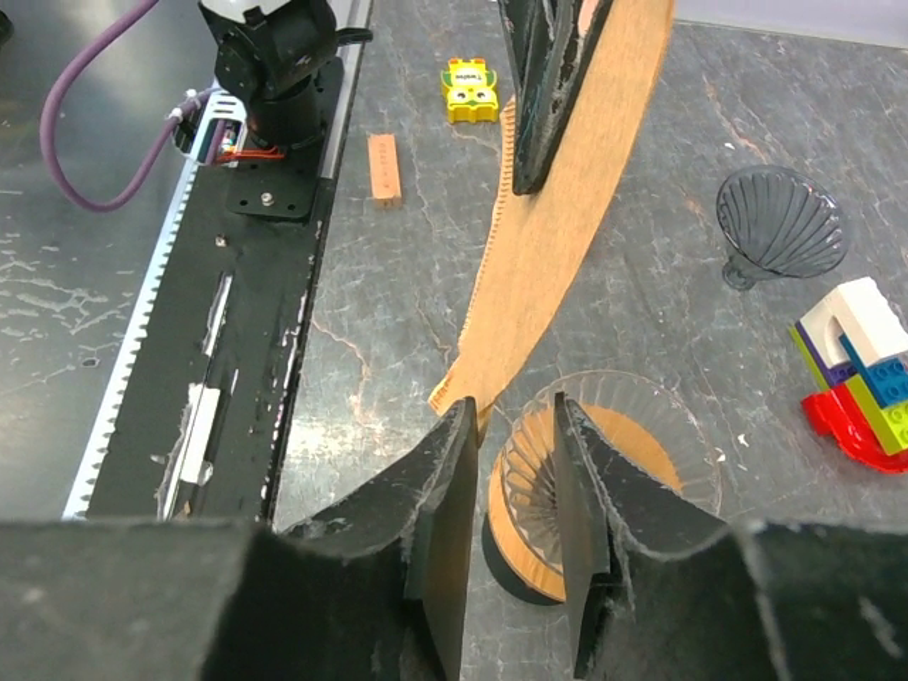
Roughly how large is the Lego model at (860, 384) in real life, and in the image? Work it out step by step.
Physical span ≈ 14.4 cm
Opposite edges: (831, 291), (887, 472)
Span in the image = √((887 − 831)² + (472 − 291)²) = 189 px
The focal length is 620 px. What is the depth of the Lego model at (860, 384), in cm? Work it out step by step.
Distance = focal length × physical span / span in the image = 620 × 14.4 / 189 = 47.2 cm
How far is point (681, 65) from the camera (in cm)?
67.3
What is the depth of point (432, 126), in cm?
59.4
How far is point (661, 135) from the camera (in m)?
0.62
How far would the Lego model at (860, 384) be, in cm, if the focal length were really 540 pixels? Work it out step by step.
Distance = focal length × physical span / span in the image = 540 × 14.4 / 189 = 41.1 cm
